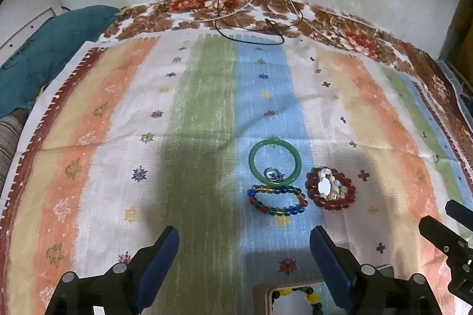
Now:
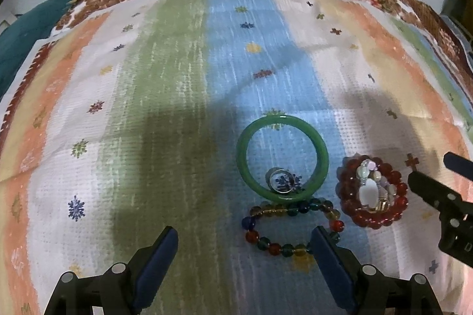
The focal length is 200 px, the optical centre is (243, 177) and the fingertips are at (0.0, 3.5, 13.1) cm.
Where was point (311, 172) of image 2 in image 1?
[291, 172]
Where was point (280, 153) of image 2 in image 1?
[273, 160]
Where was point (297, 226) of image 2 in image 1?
[279, 199]
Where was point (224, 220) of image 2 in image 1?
[238, 190]
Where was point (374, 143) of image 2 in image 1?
[335, 161]
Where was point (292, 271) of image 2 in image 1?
[274, 224]
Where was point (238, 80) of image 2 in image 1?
[254, 115]
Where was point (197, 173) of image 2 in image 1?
[226, 164]
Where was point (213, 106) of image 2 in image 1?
[237, 129]
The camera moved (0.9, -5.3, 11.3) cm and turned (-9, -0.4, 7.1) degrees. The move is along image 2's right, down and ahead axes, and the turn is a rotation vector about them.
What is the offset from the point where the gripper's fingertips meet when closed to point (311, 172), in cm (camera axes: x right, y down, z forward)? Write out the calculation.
Match in image 1: (291, 172)
Lens distortion: small
Corrected for the turn = (291, 172) rotated by (9, 0.4, -7.1) degrees = (290, 134)
Disparity in y = 134 - 172 = -38 px
Pixels from centre = 134 - 177 = -43 px
Depth = (focal length * move down - pixels from centre * move ahead) / disparity = (200 * (-5.3) - (-43) * 11.3) / (-38) = (-1060 - (-485.9)) / (-38) = -574.1 / (-38) = 15.1 cm
Right of the camera ≈ 5.3 cm
Down from the camera ≈ -0.4 cm
From the fingertips = (right, down, depth) - fingertips = (5.3, -0.4, 15.1) - (0.0, 3.5, 13.1) = (5.3, -3.9, 2.0) cm
Between the fingers? no
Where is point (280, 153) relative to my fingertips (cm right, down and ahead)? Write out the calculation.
Match in image 1: (273, 160)
Lens distortion: small
Corrected for the turn = (273, 160) rotated by (9, 0.4, -7.1) degrees = (271, 124)
Disparity in y = 124 - 153 = -29 px
Pixels from centre = 124 - 177 = -53 px
Depth = (focal length * move down - pixels from centre * move ahead) / disparity = (200 * (-5.3) - (-53) * 11.3) / (-29) = (-1060 - (-598.9)) / (-29) = -461.1 / (-29) = 15.9 cm
Right of the camera = (x - centre x) * depth / focal length = (280 - 243) * 15.9 / 200 = 2.9 cm
Down from the camera = (y - centre y) * depth / focal length = (153 - 177) * 15.9 / 200 = -1.9 cm
From the fingertips = (right, down, depth) - fingertips = (2.9, -1.9, 15.9) - (0.0, 3.5, 13.1) = (2.9, -5.4, 2.8) cm
Between the fingers? no
